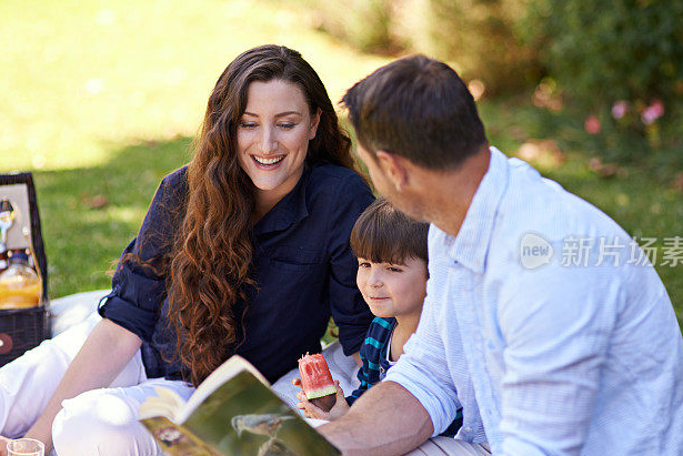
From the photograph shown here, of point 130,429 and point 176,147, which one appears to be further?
point 176,147

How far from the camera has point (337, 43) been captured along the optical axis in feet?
41.2

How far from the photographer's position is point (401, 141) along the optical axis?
2.18 m

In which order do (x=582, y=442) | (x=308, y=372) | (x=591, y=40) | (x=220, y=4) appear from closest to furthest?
(x=582, y=442) < (x=308, y=372) < (x=591, y=40) < (x=220, y=4)

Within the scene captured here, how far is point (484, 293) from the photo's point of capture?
7.51 feet

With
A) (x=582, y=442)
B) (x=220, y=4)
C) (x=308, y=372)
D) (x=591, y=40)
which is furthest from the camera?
(x=220, y=4)

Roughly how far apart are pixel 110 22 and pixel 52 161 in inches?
196

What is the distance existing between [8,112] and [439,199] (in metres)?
8.38

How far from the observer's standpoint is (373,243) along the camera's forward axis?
3.25m

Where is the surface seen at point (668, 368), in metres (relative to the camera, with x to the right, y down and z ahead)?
(0.80, 0.35, 2.23)

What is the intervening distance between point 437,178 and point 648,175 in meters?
6.07

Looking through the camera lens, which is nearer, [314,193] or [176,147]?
[314,193]

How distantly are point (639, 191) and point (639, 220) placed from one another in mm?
788

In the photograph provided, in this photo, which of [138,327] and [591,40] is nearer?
[138,327]

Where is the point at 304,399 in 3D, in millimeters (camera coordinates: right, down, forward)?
(-136, 640, 3346)

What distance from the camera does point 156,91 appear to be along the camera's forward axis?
35.1 feet

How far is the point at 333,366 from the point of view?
3856 mm

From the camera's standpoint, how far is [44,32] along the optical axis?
12.1 meters

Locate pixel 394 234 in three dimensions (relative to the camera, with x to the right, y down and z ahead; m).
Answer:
(0.19, 0.02, 3.22)

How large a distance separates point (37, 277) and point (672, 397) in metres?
3.01

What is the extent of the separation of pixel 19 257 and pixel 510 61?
7424 millimetres

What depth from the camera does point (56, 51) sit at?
453 inches

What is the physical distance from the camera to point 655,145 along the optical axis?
8.04m
